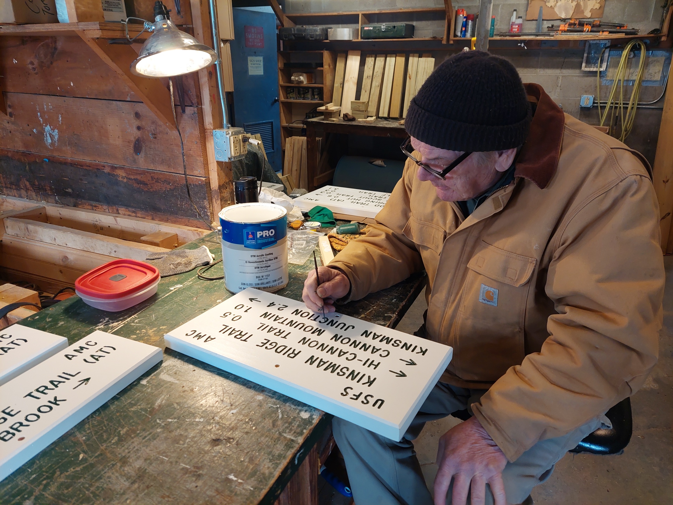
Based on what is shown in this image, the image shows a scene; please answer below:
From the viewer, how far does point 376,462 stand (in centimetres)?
102

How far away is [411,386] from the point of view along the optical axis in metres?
0.74

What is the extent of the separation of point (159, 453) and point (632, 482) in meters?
1.86

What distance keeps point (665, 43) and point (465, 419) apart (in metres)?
4.47

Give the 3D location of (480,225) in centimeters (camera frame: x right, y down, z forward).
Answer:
(33, -6, 101)

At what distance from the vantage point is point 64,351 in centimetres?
82

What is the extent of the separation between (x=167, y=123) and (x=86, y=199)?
0.79 meters

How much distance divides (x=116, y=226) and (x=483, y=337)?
1734mm

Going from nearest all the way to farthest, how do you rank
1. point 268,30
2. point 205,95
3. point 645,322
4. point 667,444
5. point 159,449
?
1. point 159,449
2. point 645,322
3. point 205,95
4. point 667,444
5. point 268,30

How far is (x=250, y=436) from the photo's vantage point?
26.5 inches

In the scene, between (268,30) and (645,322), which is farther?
(268,30)

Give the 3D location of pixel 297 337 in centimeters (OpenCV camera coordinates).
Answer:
(-8, 17, 88)

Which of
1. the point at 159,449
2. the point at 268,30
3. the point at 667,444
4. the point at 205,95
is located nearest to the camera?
the point at 159,449

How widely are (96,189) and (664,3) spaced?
16.1ft

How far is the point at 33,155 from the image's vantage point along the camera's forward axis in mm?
2184

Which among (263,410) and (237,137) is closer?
(263,410)

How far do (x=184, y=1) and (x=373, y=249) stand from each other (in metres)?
1.08

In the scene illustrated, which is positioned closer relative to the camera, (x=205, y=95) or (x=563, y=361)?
(x=563, y=361)

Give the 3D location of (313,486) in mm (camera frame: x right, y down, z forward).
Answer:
(-55, 569, 1061)

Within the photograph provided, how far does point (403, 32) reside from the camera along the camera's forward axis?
4.77 meters

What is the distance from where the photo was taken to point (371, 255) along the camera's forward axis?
3.84ft

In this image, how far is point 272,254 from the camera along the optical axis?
1.08 meters

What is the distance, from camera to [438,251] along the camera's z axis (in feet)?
3.66
